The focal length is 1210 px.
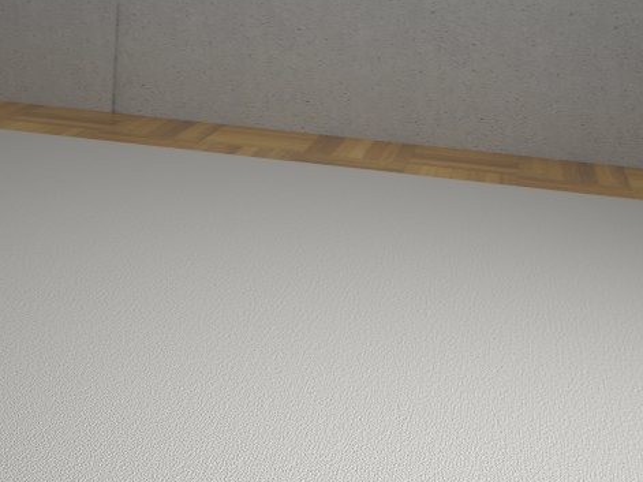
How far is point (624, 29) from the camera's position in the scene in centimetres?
579

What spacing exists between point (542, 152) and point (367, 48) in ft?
3.29

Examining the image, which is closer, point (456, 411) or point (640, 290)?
point (456, 411)

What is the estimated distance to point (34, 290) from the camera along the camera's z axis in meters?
3.54

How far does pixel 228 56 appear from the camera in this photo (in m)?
6.16

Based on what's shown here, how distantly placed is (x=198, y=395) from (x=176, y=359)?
0.22m

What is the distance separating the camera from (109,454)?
8.52 ft

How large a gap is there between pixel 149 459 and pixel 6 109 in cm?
398

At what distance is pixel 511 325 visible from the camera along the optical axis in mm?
3578

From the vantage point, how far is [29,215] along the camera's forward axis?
14.1 feet

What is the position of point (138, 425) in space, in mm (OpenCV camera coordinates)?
(-405, 402, 2740)

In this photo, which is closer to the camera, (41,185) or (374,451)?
(374,451)

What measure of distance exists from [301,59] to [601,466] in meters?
3.70

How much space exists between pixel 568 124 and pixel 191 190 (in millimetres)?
2097

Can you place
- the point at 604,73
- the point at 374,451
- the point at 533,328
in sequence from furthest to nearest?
the point at 604,73, the point at 533,328, the point at 374,451

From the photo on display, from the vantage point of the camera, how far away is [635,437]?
9.52 ft

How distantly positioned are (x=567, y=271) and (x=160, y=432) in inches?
74.3

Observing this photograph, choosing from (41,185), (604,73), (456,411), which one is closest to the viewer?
(456,411)

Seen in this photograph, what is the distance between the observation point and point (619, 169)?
5.87 meters

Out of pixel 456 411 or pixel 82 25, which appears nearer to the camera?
pixel 456 411

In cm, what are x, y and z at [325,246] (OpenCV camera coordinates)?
(1, 2, 421)

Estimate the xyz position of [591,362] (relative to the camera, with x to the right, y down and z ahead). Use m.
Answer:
(0.72, 0.32, 3.35)

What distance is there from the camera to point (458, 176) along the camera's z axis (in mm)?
5454
